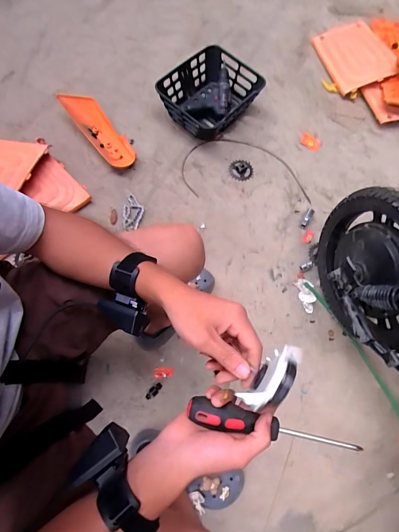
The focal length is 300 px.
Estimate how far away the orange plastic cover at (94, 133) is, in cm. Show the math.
Endpoints: (67, 94), (128, 167)
Real size ≈ 32.7 cm
Size in the image = √((128 − 67)² + (167 − 94)²) = 95 px
Distance = focal length × real size / size in the image = 300 × 32.7 / 95 = 103.3 cm
